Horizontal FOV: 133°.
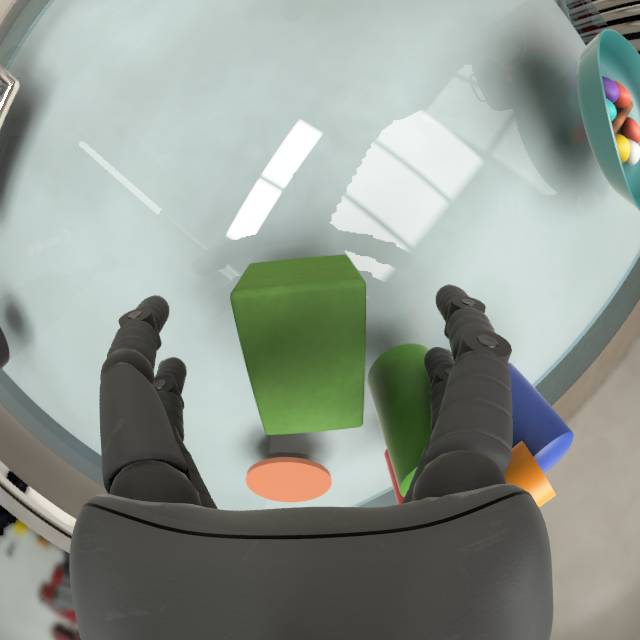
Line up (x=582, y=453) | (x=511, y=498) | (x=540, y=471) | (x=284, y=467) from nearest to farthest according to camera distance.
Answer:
1. (x=511, y=498)
2. (x=540, y=471)
3. (x=284, y=467)
4. (x=582, y=453)

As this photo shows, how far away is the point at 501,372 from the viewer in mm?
62

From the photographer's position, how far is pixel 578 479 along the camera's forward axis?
1.307 m

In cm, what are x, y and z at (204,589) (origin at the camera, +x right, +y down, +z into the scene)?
(-1.3, 2.9, 1.8)

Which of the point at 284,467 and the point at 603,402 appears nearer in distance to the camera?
the point at 284,467

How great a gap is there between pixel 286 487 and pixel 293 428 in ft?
0.520

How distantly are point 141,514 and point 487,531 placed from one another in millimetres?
48

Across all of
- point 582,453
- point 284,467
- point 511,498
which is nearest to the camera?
point 511,498

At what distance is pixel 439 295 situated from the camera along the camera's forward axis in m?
0.126

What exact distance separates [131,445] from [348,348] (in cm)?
9.9

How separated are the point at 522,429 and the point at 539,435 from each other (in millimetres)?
15

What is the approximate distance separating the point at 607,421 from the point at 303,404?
9.653ft

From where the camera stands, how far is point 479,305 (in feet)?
0.338

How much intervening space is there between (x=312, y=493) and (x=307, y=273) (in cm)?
25.4

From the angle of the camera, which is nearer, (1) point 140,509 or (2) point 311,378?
(1) point 140,509

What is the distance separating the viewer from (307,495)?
26.5 cm

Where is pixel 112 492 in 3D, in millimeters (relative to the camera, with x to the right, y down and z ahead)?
(-37, 31, 33)

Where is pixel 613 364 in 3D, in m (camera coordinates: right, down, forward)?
(2.757, 0.418, 1.513)

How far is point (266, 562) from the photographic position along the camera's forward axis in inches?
0.87

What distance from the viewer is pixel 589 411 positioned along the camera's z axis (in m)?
1.570

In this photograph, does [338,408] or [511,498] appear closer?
[511,498]

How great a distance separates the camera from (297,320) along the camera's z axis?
118 millimetres

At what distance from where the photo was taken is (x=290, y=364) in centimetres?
12.8
